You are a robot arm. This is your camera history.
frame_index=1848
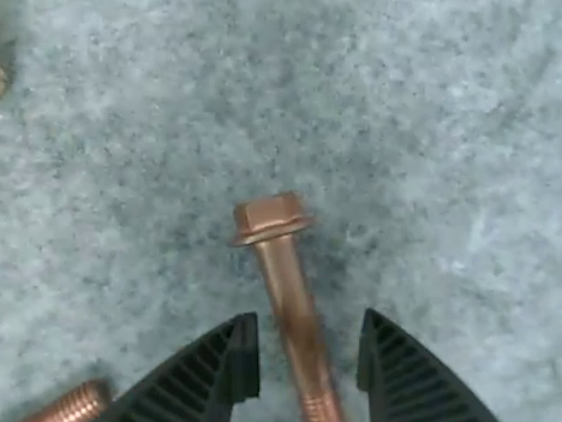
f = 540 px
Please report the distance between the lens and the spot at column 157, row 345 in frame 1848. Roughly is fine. Somewhere near 14 cm.
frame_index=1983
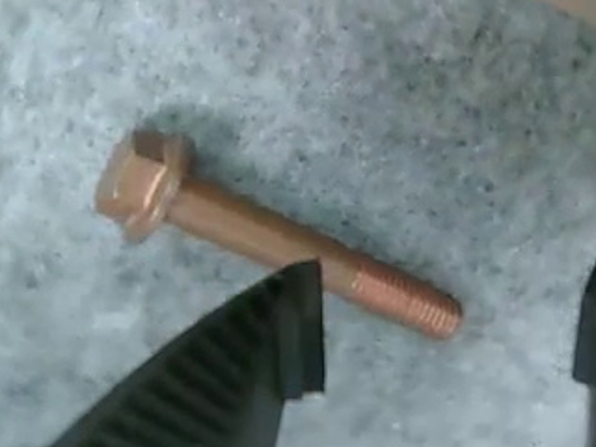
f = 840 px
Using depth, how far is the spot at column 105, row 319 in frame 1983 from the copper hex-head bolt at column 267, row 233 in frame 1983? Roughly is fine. Around 4 cm, point to point.
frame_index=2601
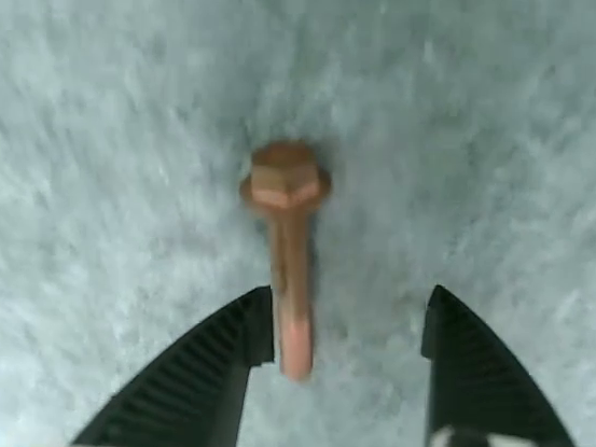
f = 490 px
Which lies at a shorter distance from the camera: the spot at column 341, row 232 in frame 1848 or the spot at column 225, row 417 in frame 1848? The spot at column 225, row 417 in frame 1848 is in front.
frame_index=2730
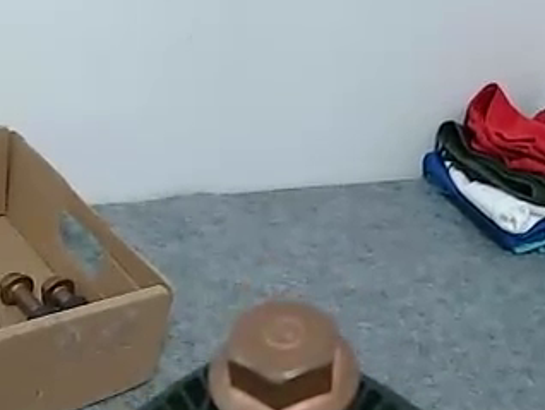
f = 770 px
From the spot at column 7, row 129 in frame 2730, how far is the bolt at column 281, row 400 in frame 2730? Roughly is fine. That's roughly 44 cm.
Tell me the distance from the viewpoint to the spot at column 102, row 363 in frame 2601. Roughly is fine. 16 cm from the camera.
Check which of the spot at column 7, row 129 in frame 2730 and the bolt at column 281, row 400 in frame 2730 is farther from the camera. The spot at column 7, row 129 in frame 2730, by depth.
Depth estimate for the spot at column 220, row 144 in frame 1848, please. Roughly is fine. It's roughly 14 cm from the lens.
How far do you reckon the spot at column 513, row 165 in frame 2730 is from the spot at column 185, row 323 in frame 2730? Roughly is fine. Around 36 cm.
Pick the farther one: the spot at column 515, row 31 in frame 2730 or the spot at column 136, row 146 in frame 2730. The spot at column 515, row 31 in frame 2730 is the farther one.
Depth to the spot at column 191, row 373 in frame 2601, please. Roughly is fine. 10 cm, roughly.
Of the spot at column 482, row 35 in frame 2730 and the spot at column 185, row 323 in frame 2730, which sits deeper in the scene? The spot at column 482, row 35 in frame 2730 is the farther one.
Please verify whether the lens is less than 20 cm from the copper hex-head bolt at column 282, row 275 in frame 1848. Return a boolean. True
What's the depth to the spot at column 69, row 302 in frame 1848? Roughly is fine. Looks like 14 cm.
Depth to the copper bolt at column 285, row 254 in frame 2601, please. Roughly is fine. The depth is 12 cm.
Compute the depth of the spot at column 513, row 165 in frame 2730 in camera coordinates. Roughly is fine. 69 cm.
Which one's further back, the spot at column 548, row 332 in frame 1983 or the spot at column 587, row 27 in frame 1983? the spot at column 548, row 332 in frame 1983
